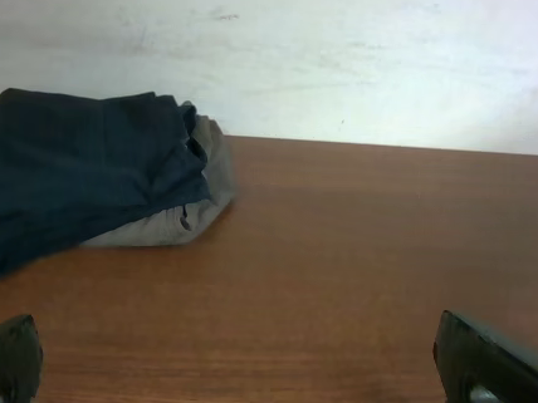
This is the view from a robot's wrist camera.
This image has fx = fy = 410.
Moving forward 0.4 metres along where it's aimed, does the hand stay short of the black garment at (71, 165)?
Nope.
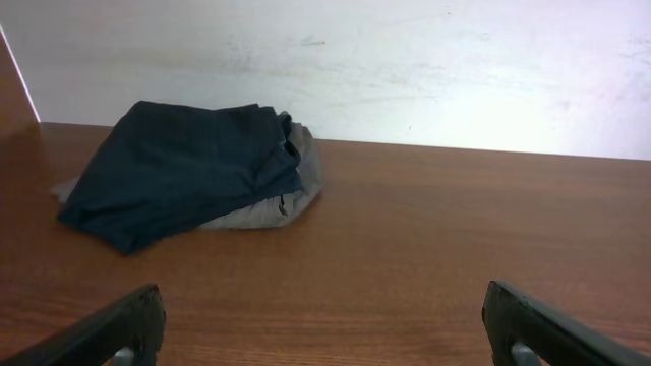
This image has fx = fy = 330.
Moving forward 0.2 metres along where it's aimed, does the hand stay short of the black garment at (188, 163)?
Yep.
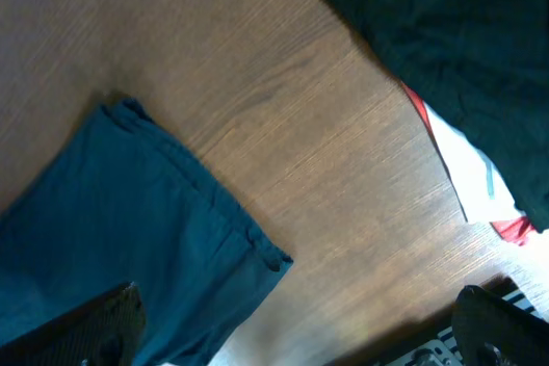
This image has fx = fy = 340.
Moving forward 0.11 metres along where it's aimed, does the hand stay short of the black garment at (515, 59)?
Yep.
